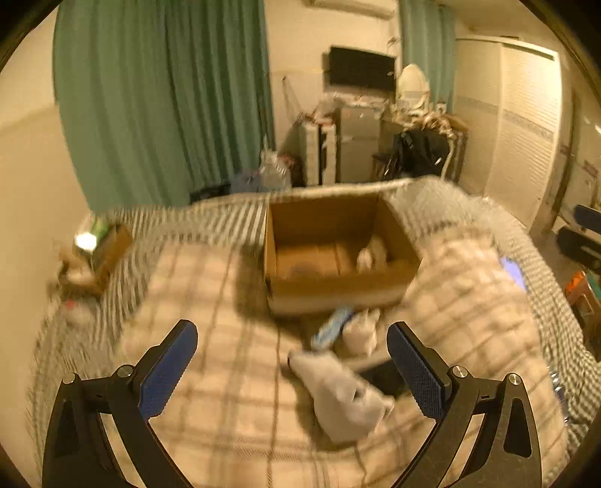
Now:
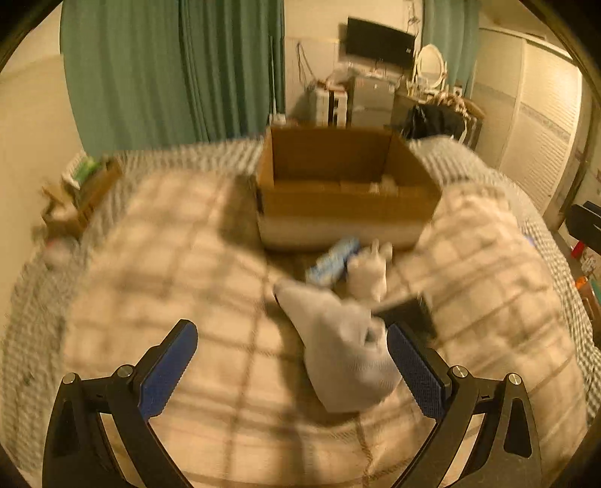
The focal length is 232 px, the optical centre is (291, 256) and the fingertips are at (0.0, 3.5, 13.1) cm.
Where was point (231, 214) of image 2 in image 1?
[243, 287]
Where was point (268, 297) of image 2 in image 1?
[282, 362]
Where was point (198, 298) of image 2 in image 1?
[230, 370]
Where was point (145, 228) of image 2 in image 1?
[170, 307]
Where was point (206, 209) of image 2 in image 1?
[220, 286]
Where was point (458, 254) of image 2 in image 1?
[438, 306]
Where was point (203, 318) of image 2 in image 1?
[237, 386]
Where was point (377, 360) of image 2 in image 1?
[362, 409]
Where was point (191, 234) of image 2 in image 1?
[214, 313]
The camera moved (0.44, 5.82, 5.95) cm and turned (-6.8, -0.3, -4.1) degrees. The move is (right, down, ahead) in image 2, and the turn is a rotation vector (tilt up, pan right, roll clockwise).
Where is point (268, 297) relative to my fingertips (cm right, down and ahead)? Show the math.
Same point in image 1: (282, 362)
Lens distortion: too large to triangulate
Depth by eye ≈ 22.3 cm
Right of the camera = (x - centre x) * depth / focal length = (268 - 291) * 22.3 / 232 = -2.2 cm
Down from the camera = (y - centre y) * depth / focal length = (297 - 256) * 22.3 / 232 = 3.9 cm
From the fingertips = (right, down, depth) - fingertips = (-2.2, 3.9, 22.3) - (0.0, 3.5, 13.1) = (-2.2, 0.4, 9.2) cm
If I closed now, would that point be between the fingertips? no
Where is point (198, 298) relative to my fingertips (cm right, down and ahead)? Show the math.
Same point in image 1: (230, 370)
Lens distortion: too large to triangulate
Depth by eye ≈ 18.7 cm
Right of the camera ≈ -8.0 cm
Down from the camera ≈ 3.7 cm
From the fingertips = (right, down, depth) - fingertips = (-8.0, 3.7, 18.7) - (0.0, 3.5, 13.1) = (-8.0, 0.2, 5.6) cm
If I closed now, would that point be between the fingertips? no
